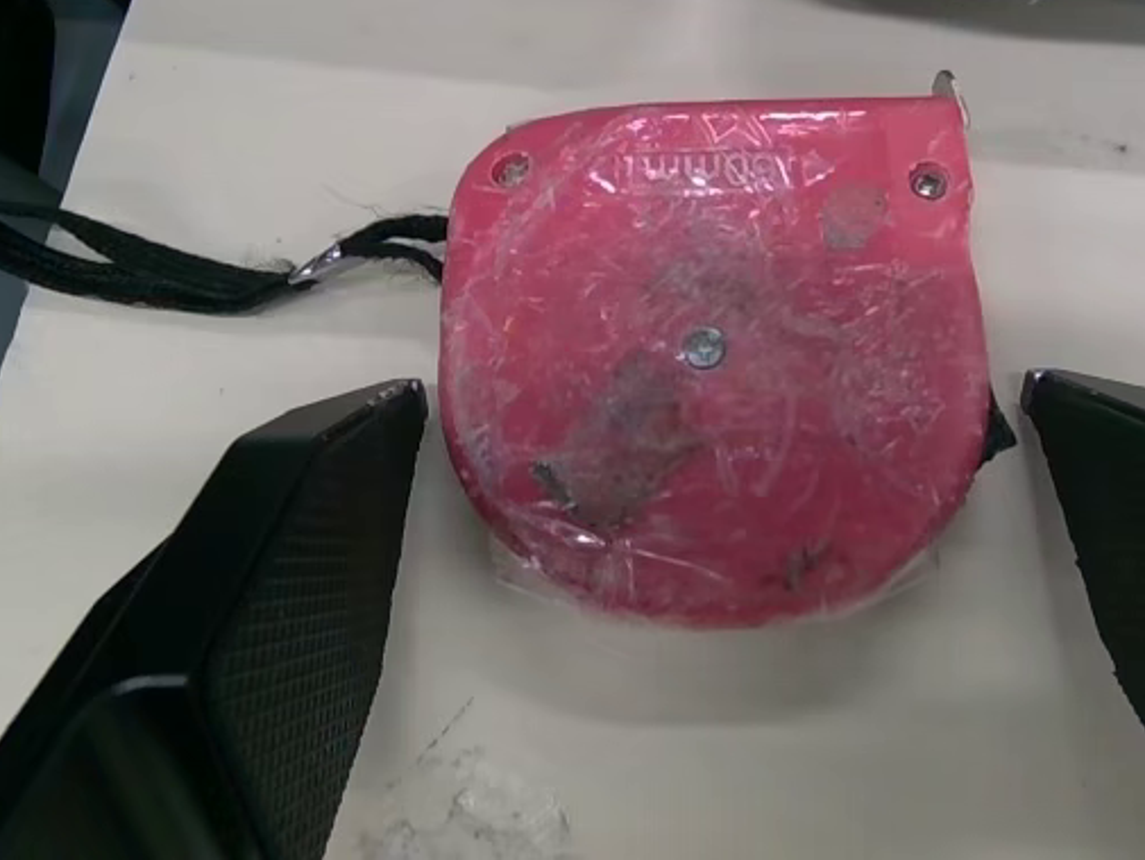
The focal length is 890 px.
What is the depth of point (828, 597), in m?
0.080
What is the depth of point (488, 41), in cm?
11.7
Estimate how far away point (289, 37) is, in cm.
12.0
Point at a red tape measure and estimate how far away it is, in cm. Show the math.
Pixel: (717, 384)
Opposite edges: (438, 374), (986, 355)
Apparent size = sqrt((986 - 438)^2 + (374 - 355)^2) = 548 px
Actual size: about 5.4 cm
Distance = focal length * actual size / apparent size = 890 * 5.4 / 548 = 8.8 cm
